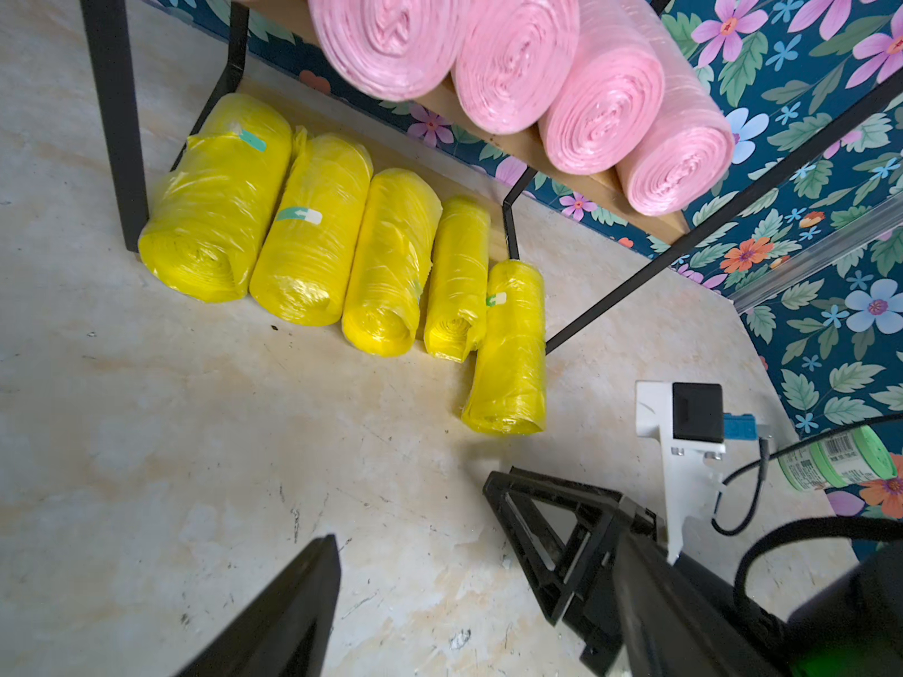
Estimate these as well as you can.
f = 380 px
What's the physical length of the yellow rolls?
Around 0.14 m.

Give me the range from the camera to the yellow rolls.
Around 0.24 m.

